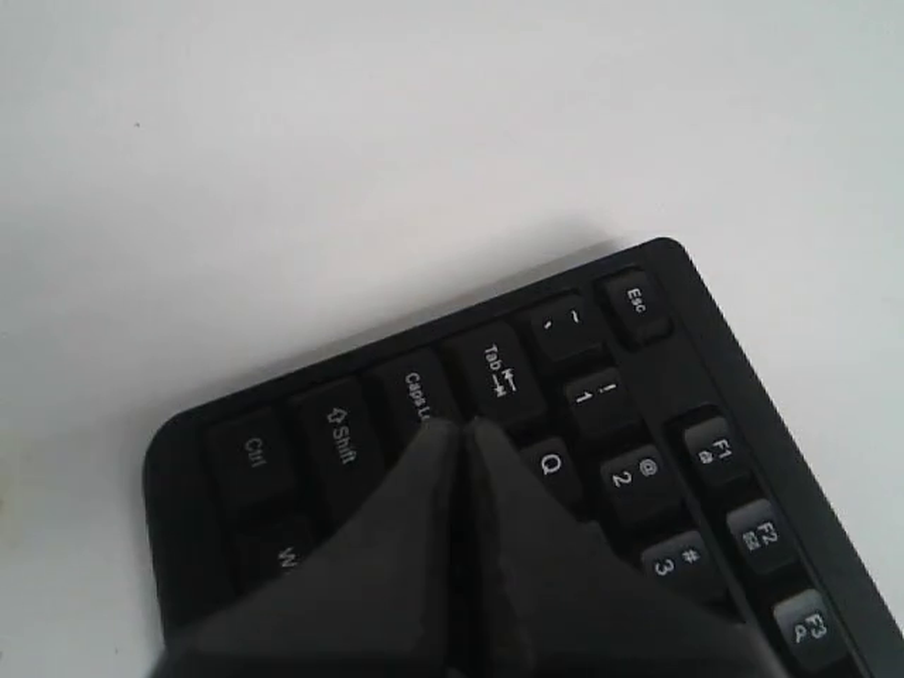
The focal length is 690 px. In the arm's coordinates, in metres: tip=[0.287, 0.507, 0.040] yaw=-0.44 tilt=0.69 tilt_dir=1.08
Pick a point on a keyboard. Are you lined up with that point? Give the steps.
Keyboard: pixel (610, 366)
Spot straight below the gripper: (443, 518)
Offset right in the picture: about 0.037 m
Offset up in the picture: about 0.034 m
Picture right, in the arm's axes = (cos(yaw), sin(yaw)) = (cos(-0.44), sin(-0.44)) = (0.905, -0.426)
Picture up, in the arm's axes = (-sin(yaw), cos(yaw)) = (0.426, 0.905)
Move = offset right * picture right + offset up * picture up = 0.037 * (0.905, -0.426) + 0.034 * (0.426, 0.905) = (0.048, 0.015) m
New position = tip + move = (0.287, 0.507) + (0.048, 0.015) = (0.335, 0.522) m
Distance to move = sqrt(0.048^2 + 0.015^2) = 0.050 m
Lined up (within 0.02 m)? 0.050 >= 0.02, so no
